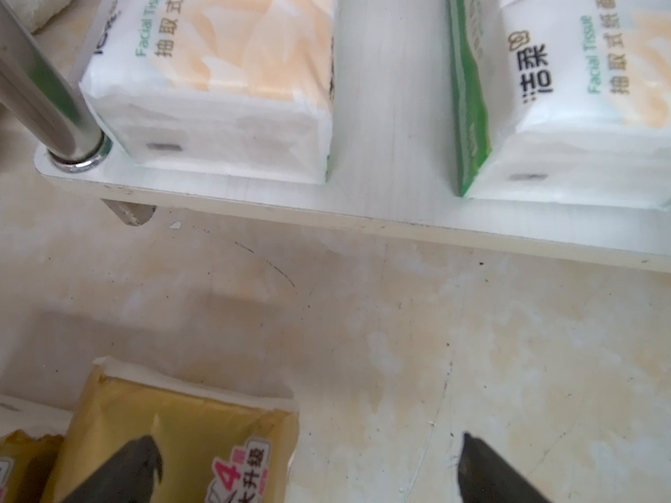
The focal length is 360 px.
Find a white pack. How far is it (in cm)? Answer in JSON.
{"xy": [207, 83], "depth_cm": 11.9}
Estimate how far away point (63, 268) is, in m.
0.223
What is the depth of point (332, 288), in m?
0.221
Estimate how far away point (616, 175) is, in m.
0.139
